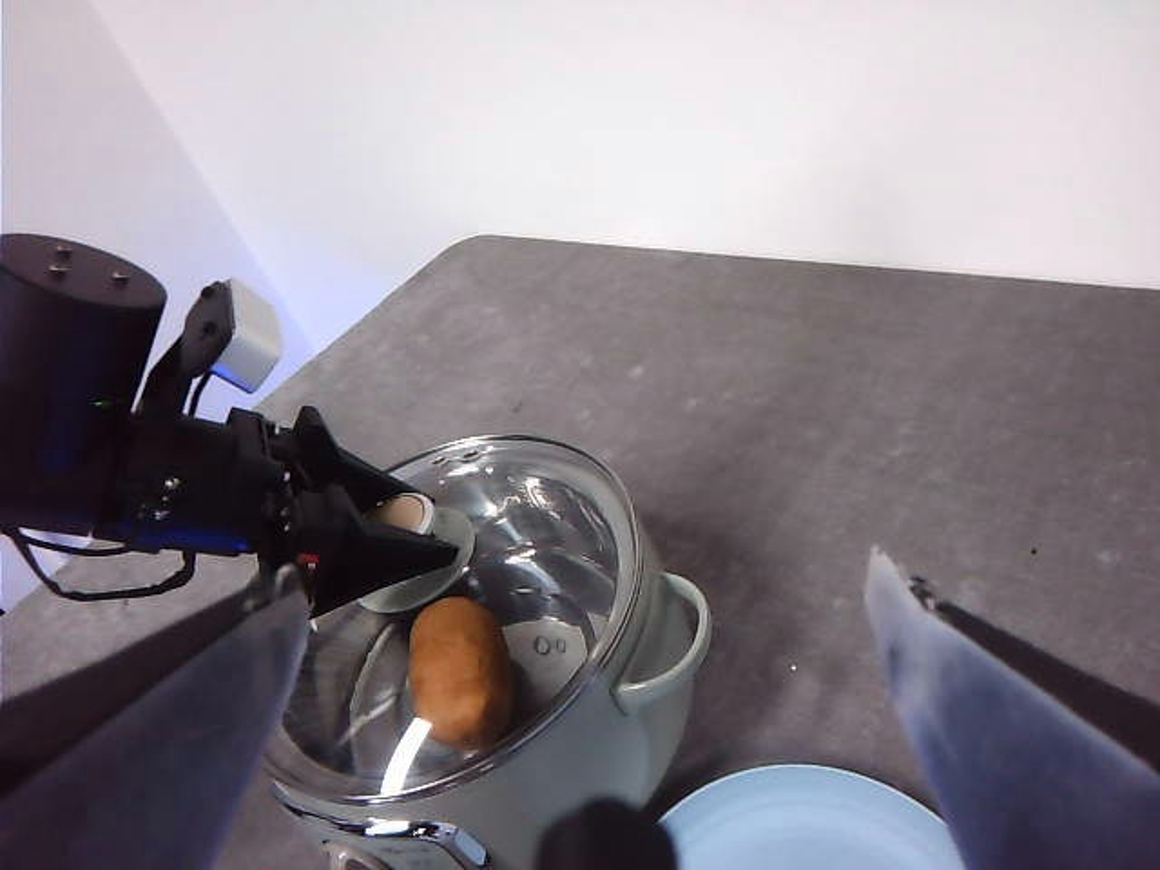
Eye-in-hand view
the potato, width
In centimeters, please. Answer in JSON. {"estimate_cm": 5.6}
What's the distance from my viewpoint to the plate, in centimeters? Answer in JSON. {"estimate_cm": 43.4}
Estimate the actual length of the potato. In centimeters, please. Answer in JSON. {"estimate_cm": 8.5}
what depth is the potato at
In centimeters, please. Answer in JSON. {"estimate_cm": 45.0}
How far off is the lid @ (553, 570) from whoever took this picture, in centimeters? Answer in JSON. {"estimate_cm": 54.0}
